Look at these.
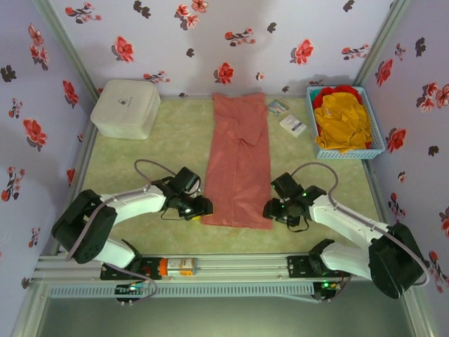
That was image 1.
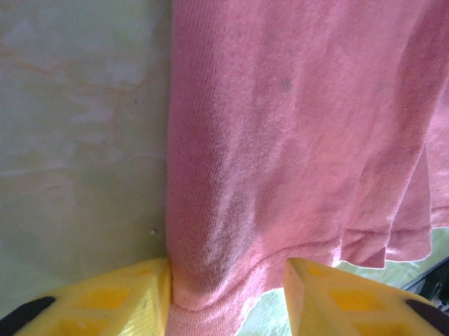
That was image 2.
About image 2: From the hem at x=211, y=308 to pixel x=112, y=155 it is 6 cm.
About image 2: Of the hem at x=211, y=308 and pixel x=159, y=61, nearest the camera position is pixel x=159, y=61.
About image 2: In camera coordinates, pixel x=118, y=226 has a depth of 8 cm.
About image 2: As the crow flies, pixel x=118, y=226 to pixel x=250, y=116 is 5 cm.
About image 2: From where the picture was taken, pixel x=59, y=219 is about 7 cm away.
